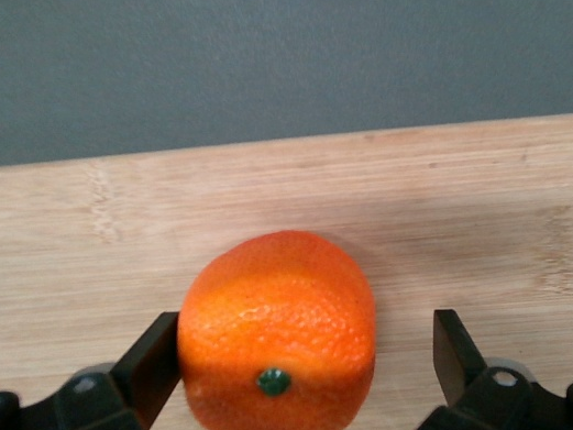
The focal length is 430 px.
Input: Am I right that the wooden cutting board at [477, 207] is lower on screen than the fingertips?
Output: No.
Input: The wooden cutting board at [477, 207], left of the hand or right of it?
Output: Right.
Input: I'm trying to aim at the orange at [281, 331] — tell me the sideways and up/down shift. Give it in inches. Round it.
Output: The offset is 0 in left and 1 in up.
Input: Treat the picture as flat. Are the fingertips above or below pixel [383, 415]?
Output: In the picture, the fingertips are above pixel [383, 415].
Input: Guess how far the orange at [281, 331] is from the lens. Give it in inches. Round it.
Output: 5 in, roughly.
